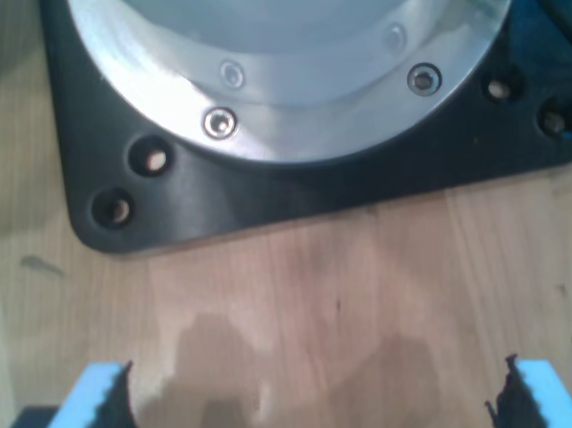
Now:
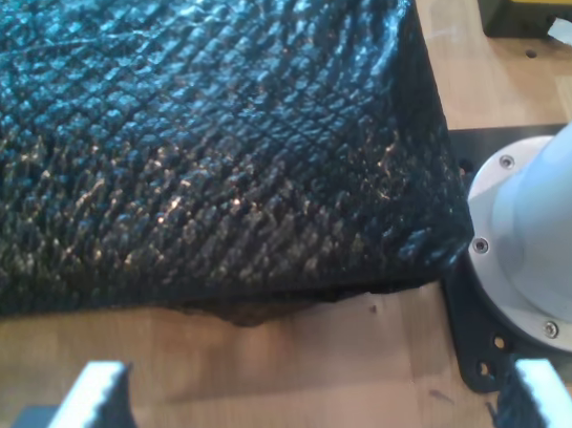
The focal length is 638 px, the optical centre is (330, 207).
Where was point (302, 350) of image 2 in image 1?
out of view
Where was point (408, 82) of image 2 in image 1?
out of view
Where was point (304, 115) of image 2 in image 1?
out of view
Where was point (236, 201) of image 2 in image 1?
out of view
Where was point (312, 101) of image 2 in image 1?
out of view
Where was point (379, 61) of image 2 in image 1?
out of view
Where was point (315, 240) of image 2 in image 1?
out of view
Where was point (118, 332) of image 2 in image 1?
out of view
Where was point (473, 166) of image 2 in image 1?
out of view
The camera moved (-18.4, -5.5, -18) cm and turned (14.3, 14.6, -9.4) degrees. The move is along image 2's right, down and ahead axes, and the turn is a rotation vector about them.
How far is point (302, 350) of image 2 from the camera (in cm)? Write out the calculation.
Match in image 1: out of view, so can't triangulate
Depth ≈ 32.3 cm
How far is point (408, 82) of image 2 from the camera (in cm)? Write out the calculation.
Match in image 1: out of view, so can't triangulate
Depth ≈ 28.2 cm
